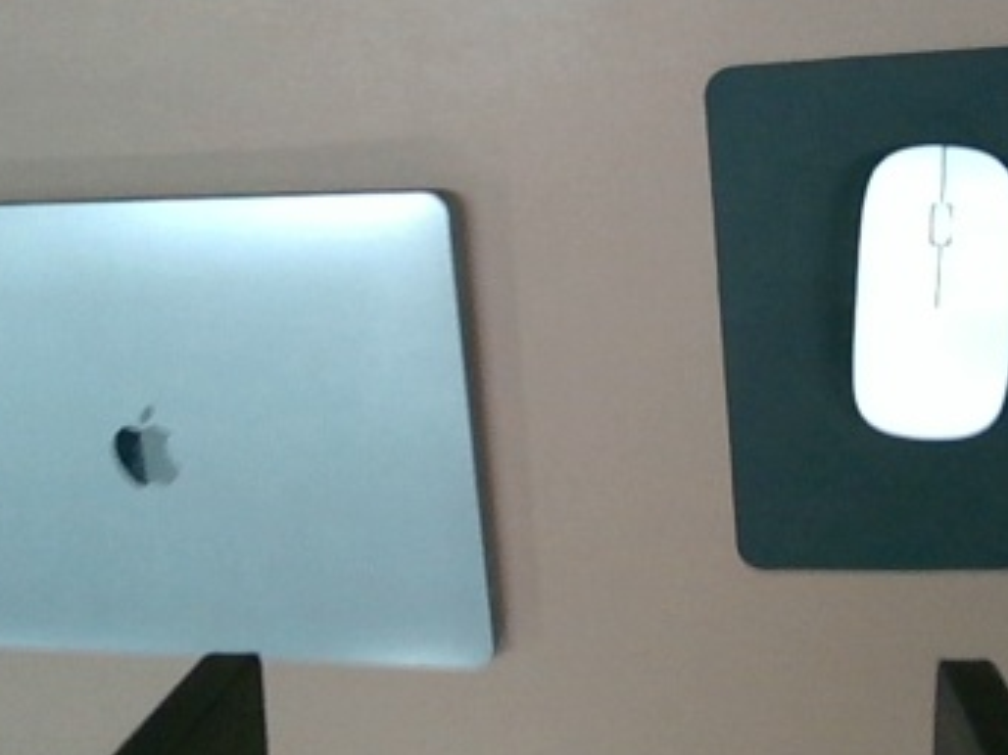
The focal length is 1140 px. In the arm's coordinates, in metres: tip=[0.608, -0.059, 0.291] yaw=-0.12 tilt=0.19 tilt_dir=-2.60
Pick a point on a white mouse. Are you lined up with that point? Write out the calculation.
White mouse: pixel (938, 236)
Going straight down, the gripper lands at: (756, 291)
Error right in the picture ~ 0.067 m
Error up in the picture ~ 0.026 m
Picture right, in the arm's axes = (cos(yaw), sin(yaw)) = (cos(-0.12), sin(-0.12)) = (0.993, -0.120)
Picture up, in the arm's axes = (-sin(yaw), cos(yaw)) = (0.120, 0.993)
Move = error right * picture right + error up * picture up = 0.067 * (0.993, -0.120) + 0.026 * (0.120, 0.993) = (0.070, 0.018) m
New position = tip + move = (0.608, -0.059) + (0.070, 0.018) = (0.678, -0.041) m
Distance to move = sqrt(0.070**2 + 0.018**2) = 0.072 m
Lined up (within 0.02 m)? 0.072 >= 0.02, so no
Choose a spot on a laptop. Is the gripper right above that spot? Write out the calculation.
Laptop: pixel (154, 427)
Going straight down, the gripper lands at: (756, 291)
Error right in the picture ~ -0.263 m
Error up in the picture ~ -0.061 m
Picture right, in the arm's axes = (cos(yaw), sin(yaw)) = (cos(-0.12), sin(-0.12)) = (0.993, -0.120)
Picture up, in the arm's axes = (-sin(yaw), cos(yaw)) = (0.120, 0.993)
Move = error right * picture right + error up * picture up = -0.263 * (0.993, -0.120) + (-0.061) * (0.120, 0.993) = (-0.268, -0.029) m
New position = tip + move = (0.608, -0.059) + (-0.268, -0.029) = (0.340, -0.088) m
Distance to move = sqrt((-0.268)**2 + (-0.029)**2) = 0.270 m
Lined up (within 0.02 m)? 0.270 >= 0.02, so no
